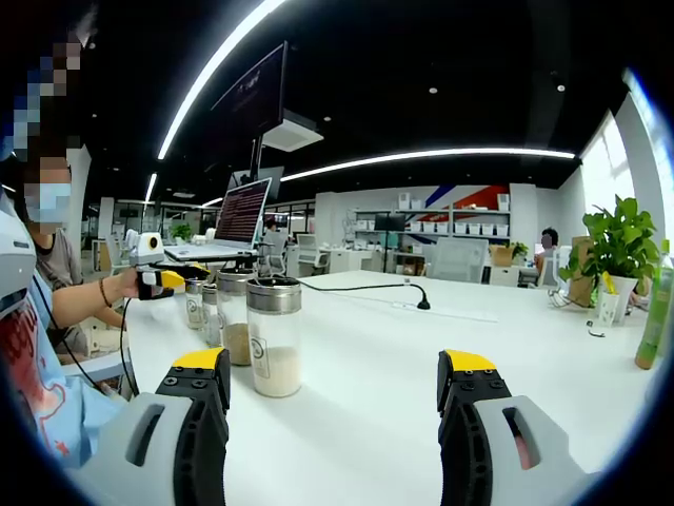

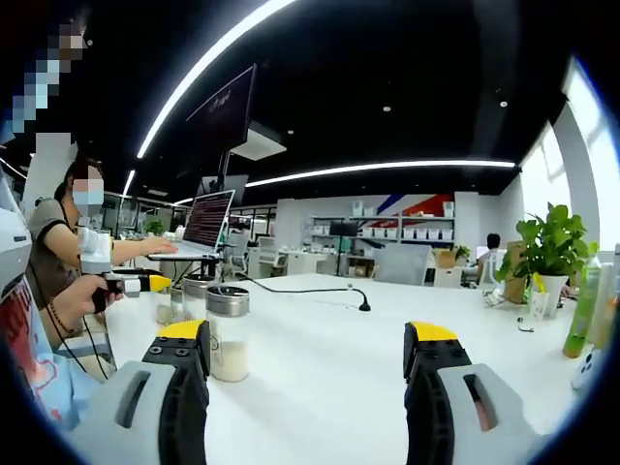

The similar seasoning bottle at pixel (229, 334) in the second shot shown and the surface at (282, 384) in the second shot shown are 10.0 cm apart.
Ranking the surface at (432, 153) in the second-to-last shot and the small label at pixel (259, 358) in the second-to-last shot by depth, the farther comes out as the surface at (432, 153) in the second-to-last shot.
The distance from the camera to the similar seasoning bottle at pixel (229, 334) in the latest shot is 20.0 cm.
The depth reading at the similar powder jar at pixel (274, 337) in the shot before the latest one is 18.6 cm.
